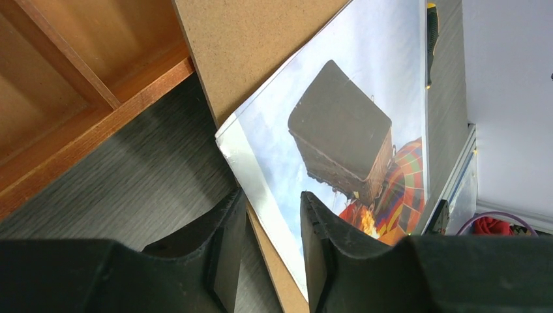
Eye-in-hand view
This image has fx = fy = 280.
[request] how far is the black-and-yellow screwdriver away from the gripper tips
Tell me briefly.
[reply] Roughly 31.1 cm.
[request] Is the brown backing board @ (244, 34) leftward or rightward of the gripper? Tell me briefly.
[reply] Left, that's it.
[request] How far must the end effector move forward until its tips are level with the brown backing board @ (244, 34)? Tell me briefly.
[reply] 4.3 cm.
